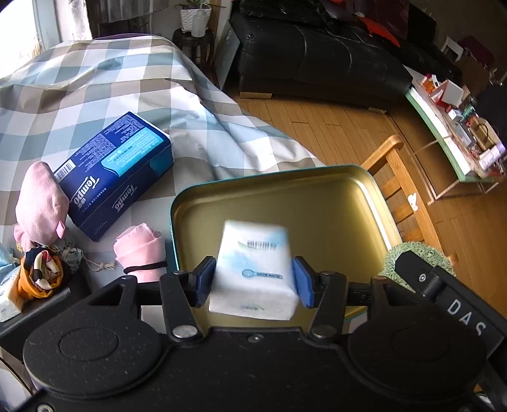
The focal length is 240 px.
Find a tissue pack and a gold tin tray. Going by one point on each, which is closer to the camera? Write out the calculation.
Tissue pack: pixel (254, 284), depth ≈ 12.1 cm
Gold tin tray: pixel (333, 210), depth ≈ 33.6 cm
Comparison: 12.1 < 33.6
Answer: tissue pack
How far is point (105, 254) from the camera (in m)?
0.25
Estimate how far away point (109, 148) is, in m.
0.25
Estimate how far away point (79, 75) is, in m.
0.37
